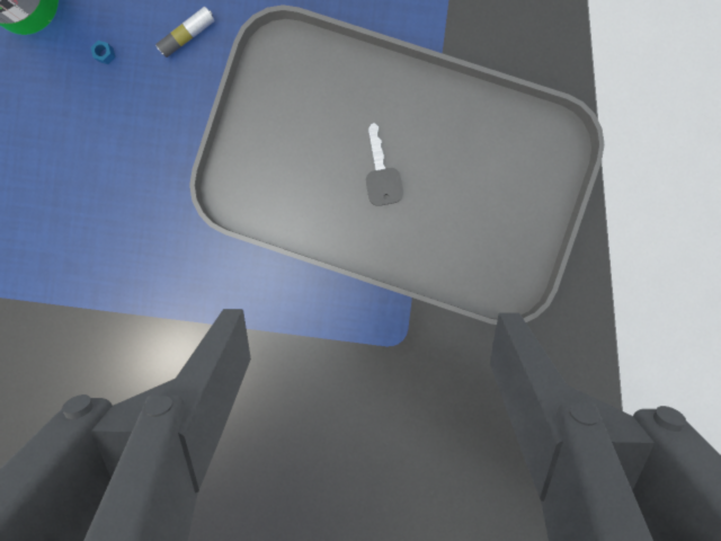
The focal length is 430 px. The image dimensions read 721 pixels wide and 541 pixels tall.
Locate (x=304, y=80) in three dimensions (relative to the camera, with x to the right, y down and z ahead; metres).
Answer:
(-0.040, -0.135, 0.306)

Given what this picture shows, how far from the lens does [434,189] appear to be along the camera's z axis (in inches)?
12.00

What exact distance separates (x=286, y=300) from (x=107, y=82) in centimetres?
20.5

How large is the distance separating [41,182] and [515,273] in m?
0.349

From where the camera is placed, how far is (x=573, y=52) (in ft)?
1.000

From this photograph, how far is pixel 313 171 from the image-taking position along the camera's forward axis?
0.307 meters

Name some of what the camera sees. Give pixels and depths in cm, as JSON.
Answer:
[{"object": "key", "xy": [382, 176], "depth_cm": 30.2}, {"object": "battery", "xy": [185, 32], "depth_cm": 30.2}, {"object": "tray", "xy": [444, 140], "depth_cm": 30.4}, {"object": "nut", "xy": [99, 49], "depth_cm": 31.0}]

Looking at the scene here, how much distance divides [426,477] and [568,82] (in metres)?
0.299

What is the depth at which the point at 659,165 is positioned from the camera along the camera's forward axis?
1.112m

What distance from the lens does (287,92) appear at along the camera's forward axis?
307 mm

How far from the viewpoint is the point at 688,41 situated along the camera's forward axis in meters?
1.107

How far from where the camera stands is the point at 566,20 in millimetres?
305

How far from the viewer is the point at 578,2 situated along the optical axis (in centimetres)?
30.4

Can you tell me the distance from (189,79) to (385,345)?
23.9 cm

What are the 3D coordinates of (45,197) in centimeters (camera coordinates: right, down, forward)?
(-23.0, -5.3, 31.5)
